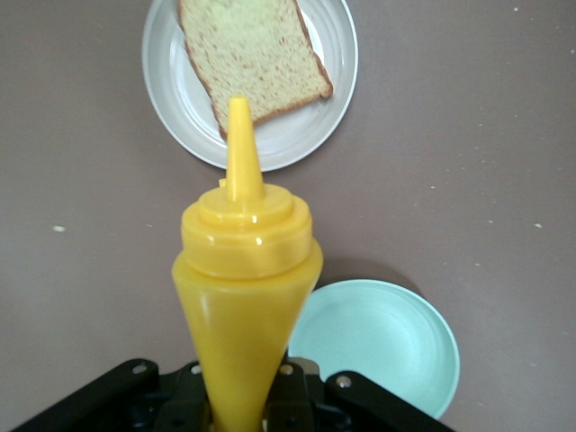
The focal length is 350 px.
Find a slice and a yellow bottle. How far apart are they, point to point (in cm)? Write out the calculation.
Slice: at (248, 47), depth ≈ 31.5 cm
Yellow bottle: at (247, 269), depth ≈ 9.2 cm
Offset in the image plane ≈ 17.1 cm
Depth offset = 31.5 - 9.2 = 22.3 cm
Straight-line distance = sqrt(offset in the image plane^2 + depth offset^2) = sqrt(17.1^2 + 22.3^2) = 28.1 cm
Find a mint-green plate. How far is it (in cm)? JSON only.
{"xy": [373, 328], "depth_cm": 37.8}
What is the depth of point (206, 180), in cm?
36.8
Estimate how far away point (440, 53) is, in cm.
32.4
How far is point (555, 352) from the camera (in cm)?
37.0
